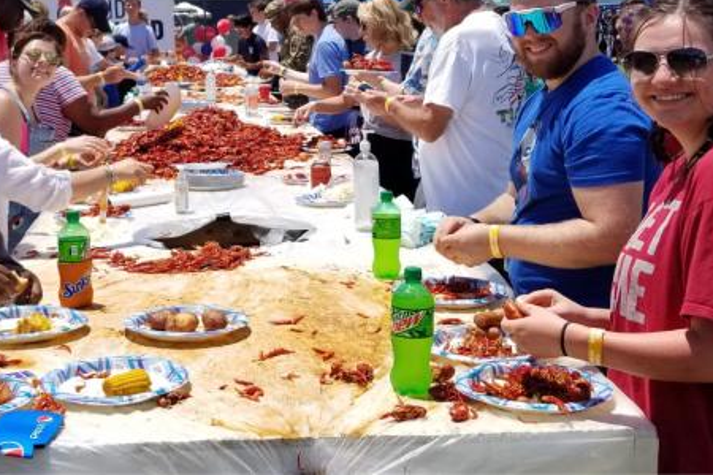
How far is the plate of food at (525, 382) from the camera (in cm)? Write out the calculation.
Edge pixels: (454, 379), (614, 392)
Actual size ≈ 40.0 cm
Size in pixels = √((614 − 454)² + (392 − 379)²) = 161 px
Focal length ≈ 950 px
Distance = focal length × actual size ÷ size in pixels = 950 × 40.0 ÷ 161 = 236.0 cm
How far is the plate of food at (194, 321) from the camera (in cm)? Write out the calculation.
Edge pixels: (123, 323), (249, 323)
Actual size ≈ 39.0 cm
Size in pixels = 249 − 123 = 126 px
Distance = focal length × actual size ÷ size in pixels = 950 × 39.0 ÷ 126 = 294.0 cm
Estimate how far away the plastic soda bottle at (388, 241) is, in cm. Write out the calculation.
Edge pixels: (386, 190), (386, 281)
Actual size ≈ 33.8 cm
Size in pixels = 281 − 190 = 91 px
Distance = focal length × actual size ÷ size in pixels = 950 × 33.8 ÷ 91 = 352.9 cm
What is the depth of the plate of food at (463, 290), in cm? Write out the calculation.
Edge pixels: (428, 291), (512, 291)
Actual size ≈ 28.5 cm
Size in pixels = 512 − 428 = 84 px
Distance = focal length × actual size ÷ size in pixels = 950 × 28.5 ÷ 84 = 322.3 cm
